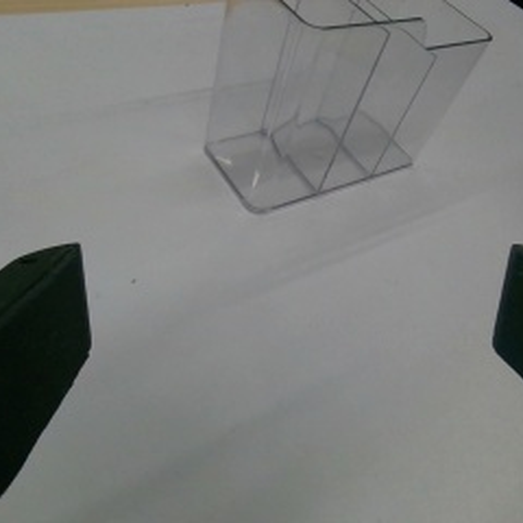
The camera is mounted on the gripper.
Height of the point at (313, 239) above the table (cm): 0.0
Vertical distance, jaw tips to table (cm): 9.5
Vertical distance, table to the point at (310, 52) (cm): 9.3
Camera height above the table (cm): 18.0
